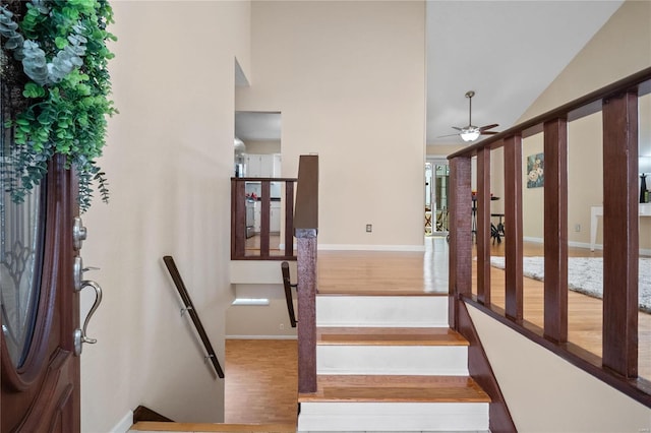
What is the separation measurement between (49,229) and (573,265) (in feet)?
13.5

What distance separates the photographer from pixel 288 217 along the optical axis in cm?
398

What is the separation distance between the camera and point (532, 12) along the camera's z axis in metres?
5.00

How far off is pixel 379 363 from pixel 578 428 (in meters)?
0.95

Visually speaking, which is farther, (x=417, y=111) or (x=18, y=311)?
(x=417, y=111)

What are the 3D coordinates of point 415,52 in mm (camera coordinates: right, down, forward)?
(1307, -2385, 5117)

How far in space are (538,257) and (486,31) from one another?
3448 mm

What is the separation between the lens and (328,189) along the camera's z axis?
512 cm

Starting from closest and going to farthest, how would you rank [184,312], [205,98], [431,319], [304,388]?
[304,388]
[431,319]
[184,312]
[205,98]

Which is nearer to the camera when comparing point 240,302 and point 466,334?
point 466,334

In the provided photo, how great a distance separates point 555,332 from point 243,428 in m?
1.46

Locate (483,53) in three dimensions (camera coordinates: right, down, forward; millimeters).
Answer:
(2537, -2619, 5652)

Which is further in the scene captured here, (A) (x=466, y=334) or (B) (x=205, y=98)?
(B) (x=205, y=98)

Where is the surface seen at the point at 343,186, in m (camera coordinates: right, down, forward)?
(0.26, -0.44, 5.14)

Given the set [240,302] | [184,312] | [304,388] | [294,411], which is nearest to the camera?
[304,388]

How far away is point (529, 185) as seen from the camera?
275 inches

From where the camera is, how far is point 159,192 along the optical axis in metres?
2.23

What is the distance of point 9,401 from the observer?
23.1 inches

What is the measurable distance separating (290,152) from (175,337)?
3.21m

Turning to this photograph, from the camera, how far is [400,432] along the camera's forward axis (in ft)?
5.57

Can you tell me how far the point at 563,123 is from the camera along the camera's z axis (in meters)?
1.31

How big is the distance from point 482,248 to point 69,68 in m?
1.88

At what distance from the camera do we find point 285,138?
512 cm
